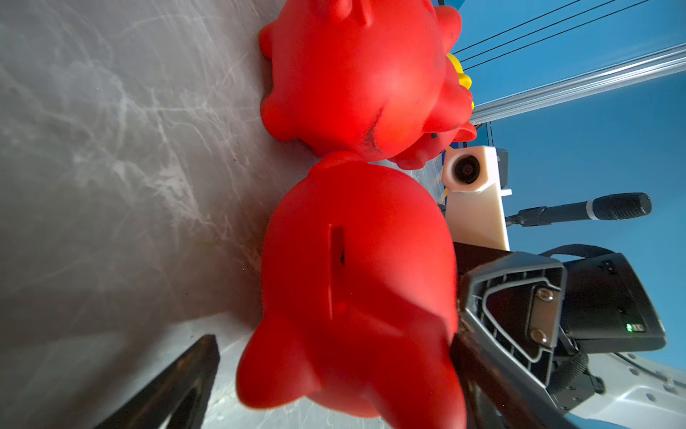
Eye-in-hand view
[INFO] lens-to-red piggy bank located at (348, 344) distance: 8.3 centimeters
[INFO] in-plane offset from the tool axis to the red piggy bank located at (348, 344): 0.5 centimeters right, 1.2 centimeters up
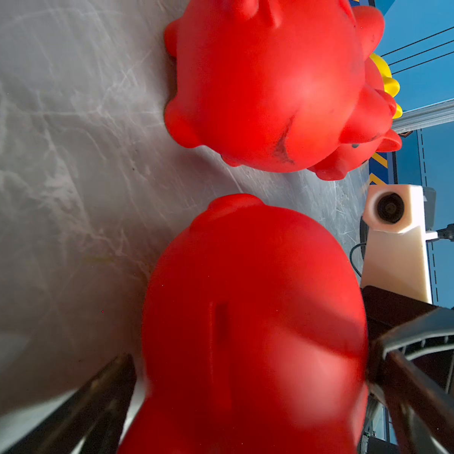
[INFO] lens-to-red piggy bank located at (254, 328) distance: 7.9 centimeters
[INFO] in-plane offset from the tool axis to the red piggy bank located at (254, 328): 0.2 centimeters left, 2.5 centimeters up
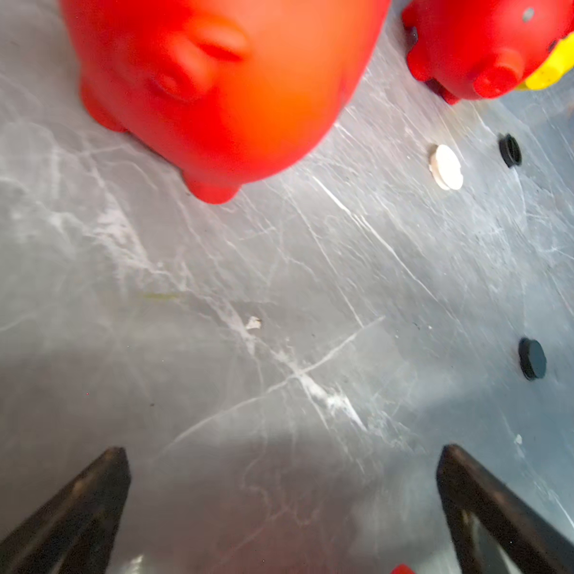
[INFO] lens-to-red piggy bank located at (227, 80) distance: 8.3 centimeters
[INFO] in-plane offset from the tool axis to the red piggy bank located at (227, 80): 1.5 centimeters left, 9.4 centimeters up
